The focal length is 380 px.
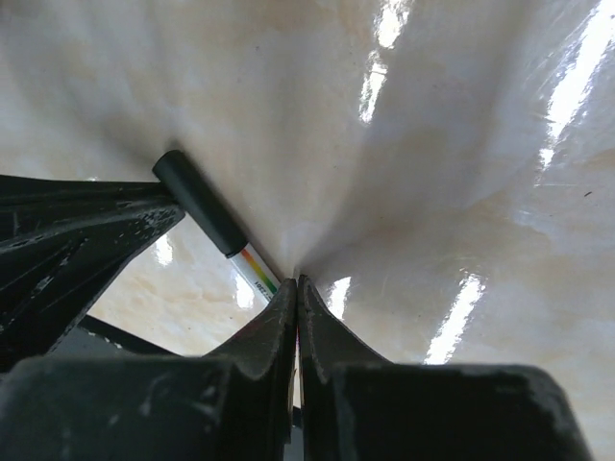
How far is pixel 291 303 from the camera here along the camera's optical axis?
0.380 feet

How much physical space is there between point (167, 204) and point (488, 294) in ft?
0.380

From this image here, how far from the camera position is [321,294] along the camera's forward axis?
0.497ft

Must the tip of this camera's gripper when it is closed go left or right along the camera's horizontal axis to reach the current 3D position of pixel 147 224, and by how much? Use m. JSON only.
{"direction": "left", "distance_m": 0.054}

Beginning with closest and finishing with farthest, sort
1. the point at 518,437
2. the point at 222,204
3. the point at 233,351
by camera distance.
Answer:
1. the point at 518,437
2. the point at 233,351
3. the point at 222,204

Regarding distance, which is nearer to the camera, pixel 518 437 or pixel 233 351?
pixel 518 437

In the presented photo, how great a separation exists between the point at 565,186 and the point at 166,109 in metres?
0.123

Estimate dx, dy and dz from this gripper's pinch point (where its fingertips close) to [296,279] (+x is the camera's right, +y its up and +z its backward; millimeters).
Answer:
(-1, 2, -3)

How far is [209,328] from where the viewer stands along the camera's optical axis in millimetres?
199

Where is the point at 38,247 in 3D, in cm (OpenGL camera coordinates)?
(-7.5, -0.4, -10.4)

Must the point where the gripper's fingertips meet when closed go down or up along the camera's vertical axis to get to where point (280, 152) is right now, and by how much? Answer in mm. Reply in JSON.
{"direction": "up", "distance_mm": 46}

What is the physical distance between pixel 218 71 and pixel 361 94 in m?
0.045

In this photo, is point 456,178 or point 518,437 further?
point 456,178

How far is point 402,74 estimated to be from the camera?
0.310 feet

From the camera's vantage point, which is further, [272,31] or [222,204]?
[222,204]

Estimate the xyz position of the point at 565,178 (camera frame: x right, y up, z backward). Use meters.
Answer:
(0.065, 0.014, -0.094)

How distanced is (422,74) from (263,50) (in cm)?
4.4

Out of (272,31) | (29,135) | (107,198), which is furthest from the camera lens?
(29,135)

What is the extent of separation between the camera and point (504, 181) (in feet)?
0.327

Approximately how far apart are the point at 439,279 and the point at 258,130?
0.077 metres

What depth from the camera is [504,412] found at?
0.103 feet

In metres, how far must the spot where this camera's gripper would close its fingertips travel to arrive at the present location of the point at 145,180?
0.075

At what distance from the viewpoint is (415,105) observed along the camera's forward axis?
9.7 cm

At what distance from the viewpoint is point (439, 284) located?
12.7cm

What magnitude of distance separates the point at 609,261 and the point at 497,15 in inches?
2.81

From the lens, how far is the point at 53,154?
0.166 m

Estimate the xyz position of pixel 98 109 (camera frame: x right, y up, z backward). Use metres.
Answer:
(-0.079, 0.047, -0.140)
